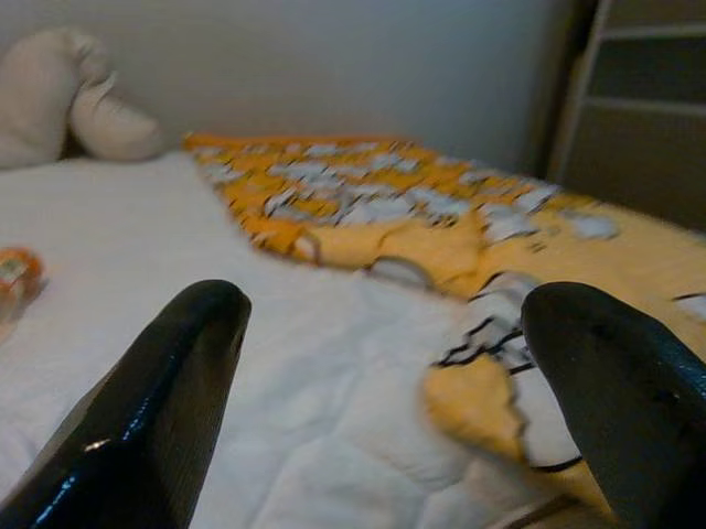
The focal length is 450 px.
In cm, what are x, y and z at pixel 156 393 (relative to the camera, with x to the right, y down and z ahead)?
(-2.7, 1.8, 6.2)

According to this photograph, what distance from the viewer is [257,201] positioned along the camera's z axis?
850 mm

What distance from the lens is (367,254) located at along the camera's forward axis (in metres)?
0.61

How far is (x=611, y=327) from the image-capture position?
0.08 meters

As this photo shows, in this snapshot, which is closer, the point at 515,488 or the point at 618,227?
the point at 515,488

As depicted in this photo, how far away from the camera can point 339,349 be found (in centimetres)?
45.6

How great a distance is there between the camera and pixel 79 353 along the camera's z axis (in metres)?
0.43

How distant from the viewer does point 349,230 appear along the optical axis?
2.145 ft

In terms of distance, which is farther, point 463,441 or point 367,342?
point 367,342

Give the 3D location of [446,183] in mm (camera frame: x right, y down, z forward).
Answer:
(215, -180, 1033)

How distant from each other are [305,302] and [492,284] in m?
0.22

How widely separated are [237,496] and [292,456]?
0.05m

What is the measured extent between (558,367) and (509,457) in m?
0.32

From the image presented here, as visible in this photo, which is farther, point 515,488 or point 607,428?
point 515,488

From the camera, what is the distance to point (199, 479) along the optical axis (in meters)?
0.08

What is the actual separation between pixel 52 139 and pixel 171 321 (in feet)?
4.14

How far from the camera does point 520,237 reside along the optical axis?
57.4cm

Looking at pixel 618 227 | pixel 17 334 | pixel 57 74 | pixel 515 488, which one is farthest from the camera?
pixel 57 74

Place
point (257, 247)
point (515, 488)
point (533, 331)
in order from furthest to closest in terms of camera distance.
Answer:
point (257, 247) > point (515, 488) > point (533, 331)

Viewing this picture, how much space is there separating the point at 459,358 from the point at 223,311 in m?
0.36

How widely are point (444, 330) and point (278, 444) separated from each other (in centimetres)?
22.1

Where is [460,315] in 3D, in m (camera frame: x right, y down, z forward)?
(0.121, 0.060, 0.504)

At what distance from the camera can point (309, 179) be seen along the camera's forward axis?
1024 millimetres
